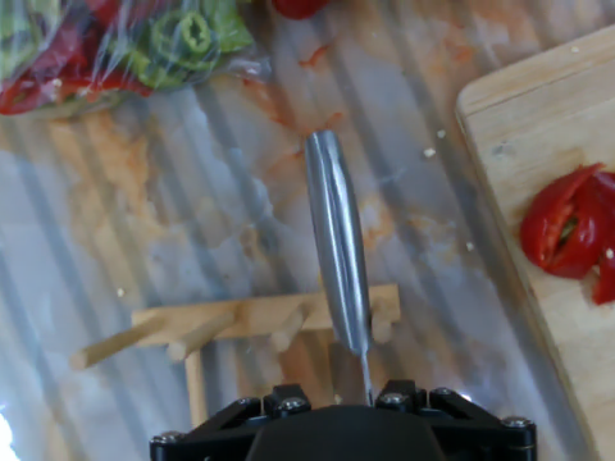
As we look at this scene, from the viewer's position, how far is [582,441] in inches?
13.17

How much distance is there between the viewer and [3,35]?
31.1cm

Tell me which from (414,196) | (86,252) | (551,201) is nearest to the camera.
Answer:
(551,201)

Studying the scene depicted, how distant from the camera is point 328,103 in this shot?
35.4cm

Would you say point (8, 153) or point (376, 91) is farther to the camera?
point (8, 153)

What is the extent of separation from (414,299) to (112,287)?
0.187 m

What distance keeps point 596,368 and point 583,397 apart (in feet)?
0.060

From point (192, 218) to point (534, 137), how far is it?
0.685ft

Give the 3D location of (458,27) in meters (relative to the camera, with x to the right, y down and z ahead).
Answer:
(0.090, -0.122, 0.345)

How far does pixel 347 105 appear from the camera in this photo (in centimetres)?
35.2

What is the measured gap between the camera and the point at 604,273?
309 millimetres

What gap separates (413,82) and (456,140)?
4.4 centimetres

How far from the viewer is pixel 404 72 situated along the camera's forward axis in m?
0.348

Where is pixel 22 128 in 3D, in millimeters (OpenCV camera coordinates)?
(-177, -63, 376)

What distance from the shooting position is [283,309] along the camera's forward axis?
0.344 m

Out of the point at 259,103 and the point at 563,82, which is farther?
the point at 259,103

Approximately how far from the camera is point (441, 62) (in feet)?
1.135

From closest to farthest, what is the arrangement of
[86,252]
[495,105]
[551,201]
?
1. [551,201]
2. [495,105]
3. [86,252]

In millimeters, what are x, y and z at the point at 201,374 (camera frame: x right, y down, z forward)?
(-65, 89, 361)

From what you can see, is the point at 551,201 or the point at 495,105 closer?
the point at 551,201

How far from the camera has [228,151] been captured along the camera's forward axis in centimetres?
36.1

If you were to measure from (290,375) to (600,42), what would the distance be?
265 millimetres

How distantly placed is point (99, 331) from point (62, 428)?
66 mm
